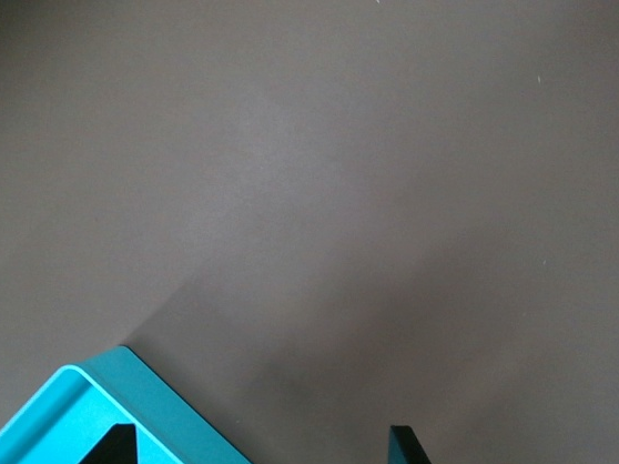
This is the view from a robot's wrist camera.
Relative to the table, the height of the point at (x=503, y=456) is 0 mm.
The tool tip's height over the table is 283 mm.
